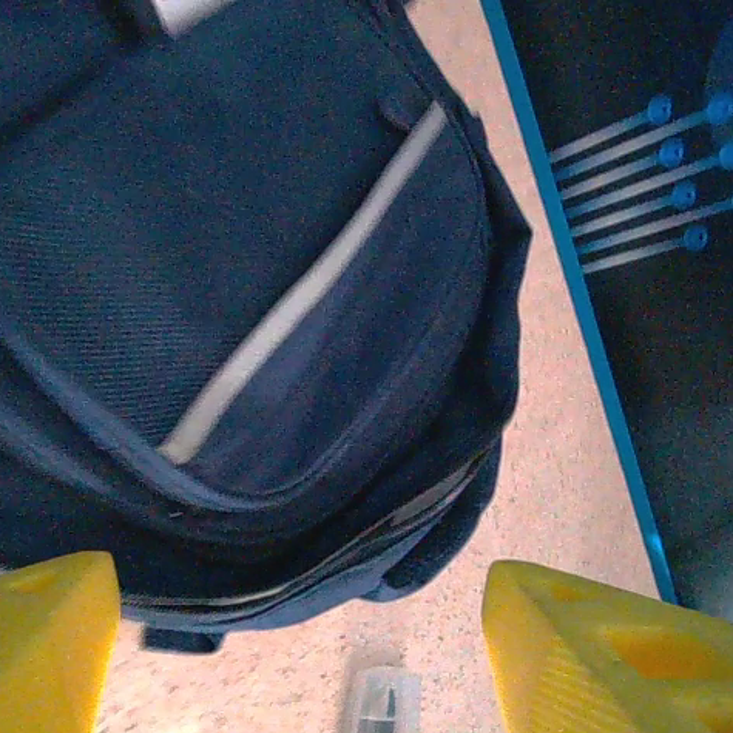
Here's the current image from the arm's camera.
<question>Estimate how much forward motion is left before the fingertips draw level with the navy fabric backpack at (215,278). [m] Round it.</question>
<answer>Still 0.14 meters.</answer>
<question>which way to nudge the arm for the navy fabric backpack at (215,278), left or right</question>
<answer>Left, as far as I can tell.</answer>
